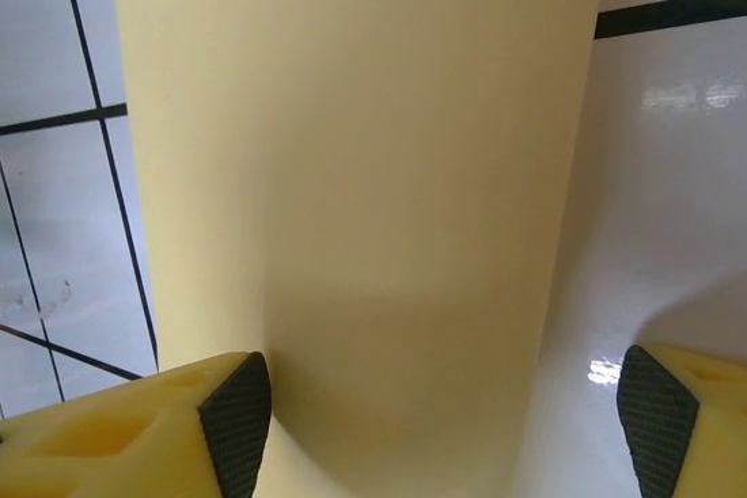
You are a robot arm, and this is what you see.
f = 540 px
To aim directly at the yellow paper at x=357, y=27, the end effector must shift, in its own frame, up.
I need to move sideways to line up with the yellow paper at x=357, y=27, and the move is 1.5 centimetres to the left.
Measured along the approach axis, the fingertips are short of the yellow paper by 2.6 centimetres.
